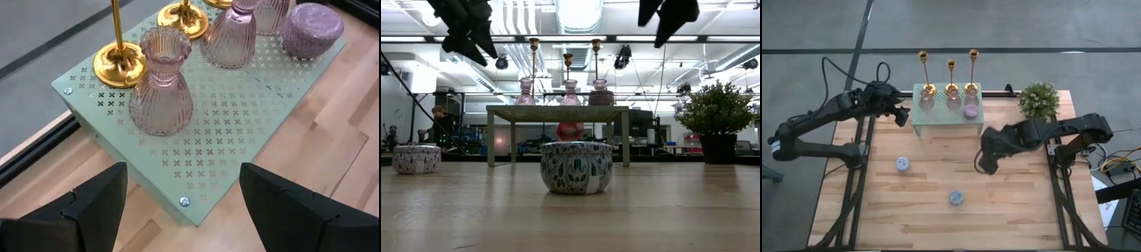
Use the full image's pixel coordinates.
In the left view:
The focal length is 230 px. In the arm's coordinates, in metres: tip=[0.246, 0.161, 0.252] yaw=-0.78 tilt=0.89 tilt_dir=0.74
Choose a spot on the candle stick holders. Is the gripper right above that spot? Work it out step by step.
Candle stick holders: pixel (120, 63)
Where the gripper would land: (161, 236)
Offset right in the picture ~ -0.054 m
Offset up in the picture ~ 0.157 m
Picture right, in the arm's axes = (cos(yaw), sin(yaw)) = (cos(-0.78), sin(-0.78)) = (0.711, -0.703)
Picture up, in the arm's axes = (-sin(yaw), cos(yaw)) = (0.703, 0.711)
Move = offset right * picture right + offset up * picture up = -0.054 * (0.711, -0.703) + 0.157 * (0.703, 0.711) = (0.072, 0.150) m
Target = tip + move = (0.246, 0.161) + (0.072, 0.150) = (0.318, 0.311) m
Distance to move = sqrt(0.072**2 + 0.150**2) = 0.166 m
Lined up (within 0.02 m)? 0.166 >= 0.02, so no
